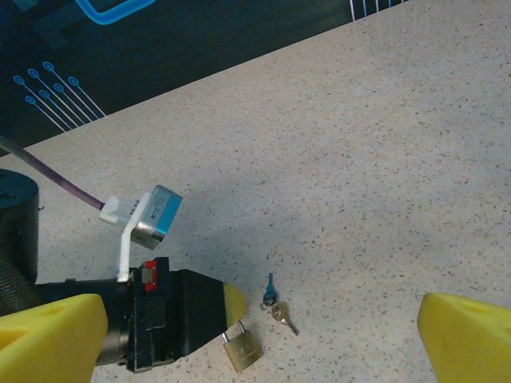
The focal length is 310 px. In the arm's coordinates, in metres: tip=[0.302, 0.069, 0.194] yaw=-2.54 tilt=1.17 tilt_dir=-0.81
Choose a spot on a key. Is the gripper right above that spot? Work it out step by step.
Key: at (279, 310)
Going straight down, the gripper lands: below the picture
Error right in the picture ≈ -0.051 m
Error up in the picture ≈ 0.062 m
Picture right, in the arm's axes = (cos(yaw), sin(yaw)) = (cos(-2.54), sin(-2.54)) = (-0.824, -0.566)
Picture up, in the arm's axes = (-sin(yaw), cos(yaw)) = (0.566, -0.824)
Move = error right × picture right + error up × picture up = -0.051 × (-0.824, -0.566) + 0.062 × (0.566, -0.824) = (0.077, -0.022) m
New position = tip + move = (0.302, 0.069) + (0.077, -0.022) = (0.379, 0.047) m
Length of the move = √(0.077² + (-0.022)²) = 0.080 m
Lined up (within 0.02 m)? 0.080 ≥ 0.02, so no
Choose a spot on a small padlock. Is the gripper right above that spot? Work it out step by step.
Small padlock: at (243, 351)
Going straight down, the gripper lands: below the picture
Error right in the picture ≈ -0.079 m
Error up in the picture ≈ 0.029 m
Picture right, in the arm's axes = (cos(yaw), sin(yaw)) = (cos(-2.54), sin(-2.54)) = (-0.824, -0.566)
Picture up, in the arm's axes = (-sin(yaw), cos(yaw)) = (0.566, -0.824)
Move = error right × picture right + error up × picture up = -0.079 × (-0.824, -0.566) + 0.029 × (0.566, -0.824) = (0.082, 0.021) m
New position = tip + move = (0.302, 0.069) + (0.082, 0.021) = (0.384, 0.090) m
Length of the move = √(0.082² + 0.021²) = 0.085 m
Lined up (within 0.02 m)? 0.085 ≥ 0.02, so no
